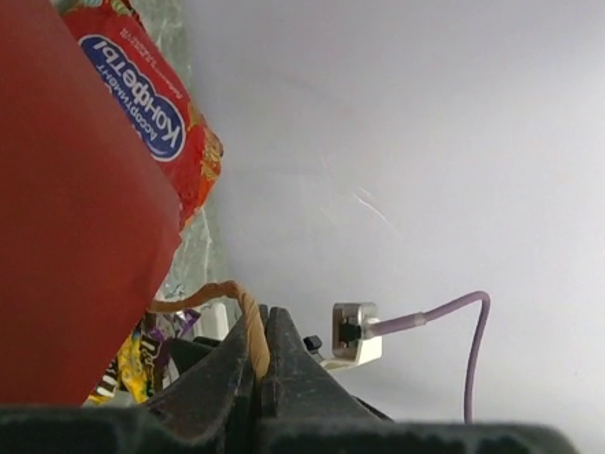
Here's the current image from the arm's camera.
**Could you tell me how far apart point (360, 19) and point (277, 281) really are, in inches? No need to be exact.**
approximately 15 inches

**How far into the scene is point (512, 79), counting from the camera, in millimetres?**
approximately 605 millimetres

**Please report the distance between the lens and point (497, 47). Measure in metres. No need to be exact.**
approximately 0.60 metres

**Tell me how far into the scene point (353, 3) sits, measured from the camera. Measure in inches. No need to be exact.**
approximately 25 inches

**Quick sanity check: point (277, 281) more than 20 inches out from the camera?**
yes

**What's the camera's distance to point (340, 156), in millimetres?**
approximately 699 millimetres

